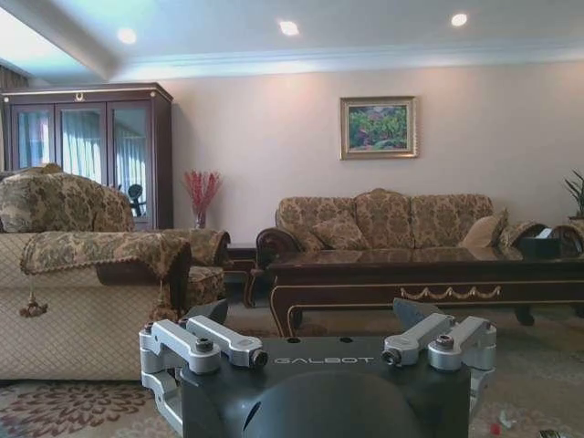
Euclidean distance the surface at (26, 96) to the surface at (342, 279): 3.70 m
the surface at (26, 96) to the surface at (61, 172) depth separation: 1.57 m
sensor-to-surface at (342, 279) distance: 1.70 m
the surface at (415, 178) depth value: 3.77 m
the surface at (415, 178)–the surface at (61, 172) distance: 3.14 m
the surface at (457, 131) z-depth: 3.75 m
closest to lens, the surface at (212, 265) or the surface at (14, 220): the surface at (14, 220)
spatial distance the surface at (212, 265) to the surface at (14, 220): 1.04 m
